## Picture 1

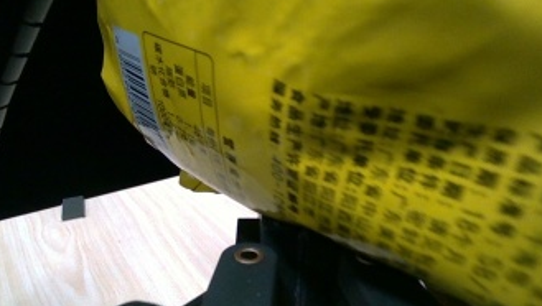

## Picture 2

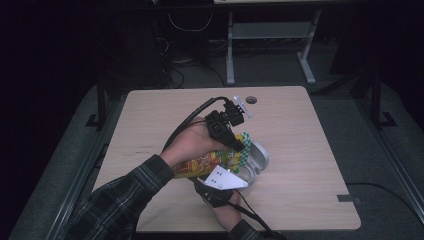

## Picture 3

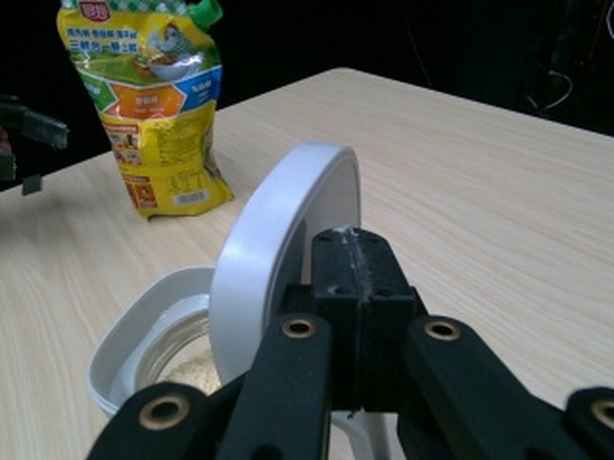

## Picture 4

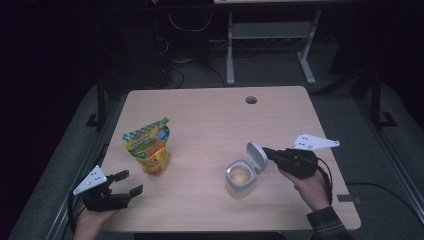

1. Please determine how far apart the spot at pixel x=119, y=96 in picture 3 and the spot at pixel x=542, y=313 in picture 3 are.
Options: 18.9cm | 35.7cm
35.7cm
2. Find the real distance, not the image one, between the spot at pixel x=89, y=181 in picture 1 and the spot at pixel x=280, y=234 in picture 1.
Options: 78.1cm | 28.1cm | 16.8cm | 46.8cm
78.1cm
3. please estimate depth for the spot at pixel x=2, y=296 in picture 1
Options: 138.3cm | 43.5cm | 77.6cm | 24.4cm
24.4cm
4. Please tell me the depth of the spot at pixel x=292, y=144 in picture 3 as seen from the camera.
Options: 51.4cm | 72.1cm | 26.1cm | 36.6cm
51.4cm
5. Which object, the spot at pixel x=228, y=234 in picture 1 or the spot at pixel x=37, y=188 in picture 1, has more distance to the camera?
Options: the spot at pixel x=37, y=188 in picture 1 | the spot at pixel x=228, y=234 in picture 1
the spot at pixel x=37, y=188 in picture 1
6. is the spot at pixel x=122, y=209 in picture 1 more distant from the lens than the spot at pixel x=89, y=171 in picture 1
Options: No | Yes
No
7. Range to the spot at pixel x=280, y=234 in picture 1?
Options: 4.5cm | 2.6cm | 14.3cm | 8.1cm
8.1cm
